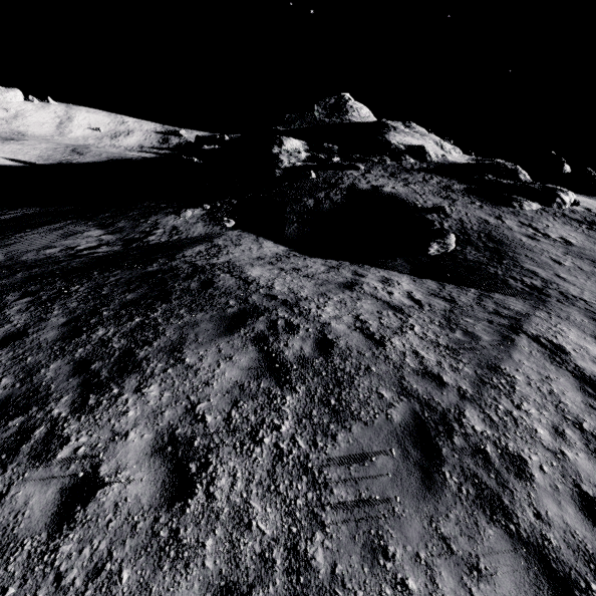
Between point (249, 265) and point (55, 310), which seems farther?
point (249, 265)

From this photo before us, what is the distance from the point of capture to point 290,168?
28529 mm

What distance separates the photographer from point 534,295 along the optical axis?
31.6 ft

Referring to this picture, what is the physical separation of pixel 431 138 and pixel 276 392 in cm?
6273

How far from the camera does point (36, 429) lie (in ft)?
13.3

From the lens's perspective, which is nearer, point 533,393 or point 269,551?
point 269,551

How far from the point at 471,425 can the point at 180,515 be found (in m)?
3.95

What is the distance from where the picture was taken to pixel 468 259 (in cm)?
1269

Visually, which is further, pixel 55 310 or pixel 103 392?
pixel 55 310

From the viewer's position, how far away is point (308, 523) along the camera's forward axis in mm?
3470

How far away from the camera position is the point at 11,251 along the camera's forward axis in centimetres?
1235

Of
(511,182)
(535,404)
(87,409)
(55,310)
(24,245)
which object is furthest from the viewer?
(511,182)

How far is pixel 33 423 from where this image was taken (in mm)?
4128

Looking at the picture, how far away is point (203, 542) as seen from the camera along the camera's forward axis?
3.21 meters

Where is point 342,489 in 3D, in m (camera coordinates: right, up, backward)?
(0.52, -2.22, -3.80)

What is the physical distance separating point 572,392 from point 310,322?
483 cm

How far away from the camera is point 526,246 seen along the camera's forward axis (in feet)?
47.0

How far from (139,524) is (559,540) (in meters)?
4.42

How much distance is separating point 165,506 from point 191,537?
446mm

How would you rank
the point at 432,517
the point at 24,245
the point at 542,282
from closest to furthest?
the point at 432,517 < the point at 542,282 < the point at 24,245

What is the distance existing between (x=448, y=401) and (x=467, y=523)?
1778 millimetres

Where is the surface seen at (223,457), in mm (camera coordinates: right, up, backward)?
(-924, -1962, -4018)

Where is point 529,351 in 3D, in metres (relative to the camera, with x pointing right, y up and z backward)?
(4.76, -1.10, -6.66)
